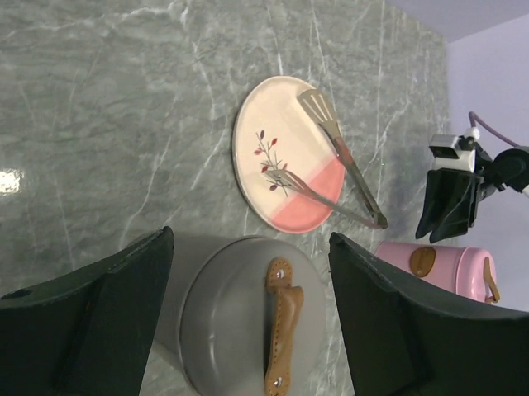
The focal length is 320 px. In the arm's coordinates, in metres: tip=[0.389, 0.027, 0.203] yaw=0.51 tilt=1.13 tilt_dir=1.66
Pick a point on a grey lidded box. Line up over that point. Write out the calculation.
Grey lidded box: at (224, 322)
Going straight down, the gripper lands at: (120, 232)
Error right in the image ~ 0.009 m
Error up in the image ~ -0.046 m
Image right, in the arm's axes = (cos(yaw), sin(yaw)) = (cos(0.51), sin(0.51)) = (0.873, 0.488)
Image up, in the arm's axes = (-sin(yaw), cos(yaw)) = (-0.488, 0.873)
Move = error right * image right + error up * image up = 0.009 * (0.873, 0.488) + (-0.046) * (-0.488, 0.873) = (0.030, -0.036) m
Goal = tip + move = (0.389, 0.027) + (0.030, -0.036) = (0.419, -0.009) m
Distance to move = sqrt(0.030**2 + (-0.036)**2) = 0.047 m
Already lined up (within 0.02 m)? 0.047 >= 0.02, so no
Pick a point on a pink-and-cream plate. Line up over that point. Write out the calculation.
Pink-and-cream plate: at (277, 157)
Going straight down, the gripper lands at: (120, 232)
Error right in the image ~ 0.187 m
Error up in the image ~ 0.097 m
Image right, in the arm's axes = (cos(yaw), sin(yaw)) = (cos(0.51), sin(0.51)) = (0.873, 0.488)
Image up, in the arm's axes = (-sin(yaw), cos(yaw)) = (-0.488, 0.873)
Move = error right * image right + error up * image up = 0.187 * (0.873, 0.488) + 0.097 * (-0.488, 0.873) = (0.116, 0.176) m
Goal = tip + move = (0.389, 0.027) + (0.116, 0.176) = (0.505, 0.203) m
Distance to move = sqrt(0.116**2 + 0.176**2) = 0.211 m
Already lined up (within 0.02 m)? 0.211 >= 0.02, so no
